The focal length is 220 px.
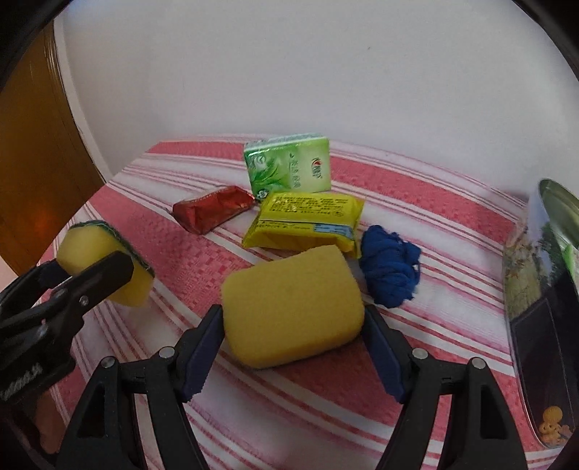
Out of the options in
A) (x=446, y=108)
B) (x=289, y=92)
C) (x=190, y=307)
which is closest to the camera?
(x=190, y=307)

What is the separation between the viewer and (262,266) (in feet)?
0.381

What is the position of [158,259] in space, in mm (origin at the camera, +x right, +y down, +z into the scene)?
(-123, 5, 180)

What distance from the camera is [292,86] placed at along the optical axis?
0.864 ft

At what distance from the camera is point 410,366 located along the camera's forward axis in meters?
0.066

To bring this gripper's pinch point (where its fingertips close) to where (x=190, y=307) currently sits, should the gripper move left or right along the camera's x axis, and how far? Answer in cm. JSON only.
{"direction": "left", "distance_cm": 7.3}

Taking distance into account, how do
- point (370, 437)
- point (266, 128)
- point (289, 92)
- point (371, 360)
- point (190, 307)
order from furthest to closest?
1. point (266, 128)
2. point (289, 92)
3. point (190, 307)
4. point (371, 360)
5. point (370, 437)

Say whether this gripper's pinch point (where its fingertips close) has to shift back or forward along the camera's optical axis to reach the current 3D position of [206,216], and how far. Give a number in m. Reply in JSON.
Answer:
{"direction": "forward", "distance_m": 0.044}

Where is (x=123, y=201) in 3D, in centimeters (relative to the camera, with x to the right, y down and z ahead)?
(-27.7, -8.6, 28.3)

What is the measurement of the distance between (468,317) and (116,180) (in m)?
0.616

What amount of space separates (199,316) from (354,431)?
0.119m

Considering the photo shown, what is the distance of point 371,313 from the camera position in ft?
0.328

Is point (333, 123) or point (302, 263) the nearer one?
point (302, 263)

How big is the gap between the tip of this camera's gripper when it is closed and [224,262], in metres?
0.071

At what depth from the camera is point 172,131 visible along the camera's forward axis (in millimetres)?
451

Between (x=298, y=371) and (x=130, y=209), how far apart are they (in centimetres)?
30.9

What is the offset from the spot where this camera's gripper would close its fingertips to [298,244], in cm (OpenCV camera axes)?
(0.3, -4.3, 1.7)

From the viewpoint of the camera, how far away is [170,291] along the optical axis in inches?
6.09

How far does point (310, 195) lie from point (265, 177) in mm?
43

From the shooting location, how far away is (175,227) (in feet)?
0.688

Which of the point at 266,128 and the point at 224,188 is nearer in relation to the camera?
the point at 224,188

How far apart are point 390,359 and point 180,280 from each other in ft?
0.508

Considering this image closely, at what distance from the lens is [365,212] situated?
18.8 cm

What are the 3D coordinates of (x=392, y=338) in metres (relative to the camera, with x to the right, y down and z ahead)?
(0.042, 0.035, 0.081)

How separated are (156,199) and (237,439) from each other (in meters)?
0.295

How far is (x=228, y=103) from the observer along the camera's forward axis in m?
0.334
